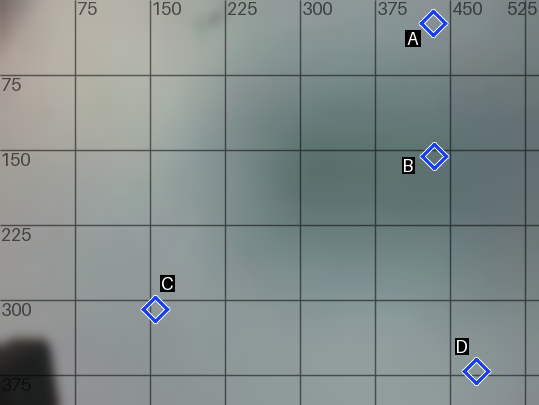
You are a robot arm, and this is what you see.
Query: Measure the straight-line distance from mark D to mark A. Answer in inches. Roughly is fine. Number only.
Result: 5
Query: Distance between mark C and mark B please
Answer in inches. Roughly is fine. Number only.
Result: 4
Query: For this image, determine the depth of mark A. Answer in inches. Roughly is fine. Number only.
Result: 8
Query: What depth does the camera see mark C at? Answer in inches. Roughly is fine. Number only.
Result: 10
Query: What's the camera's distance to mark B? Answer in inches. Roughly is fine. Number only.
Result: 9
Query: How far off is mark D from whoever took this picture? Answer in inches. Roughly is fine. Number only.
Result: 10
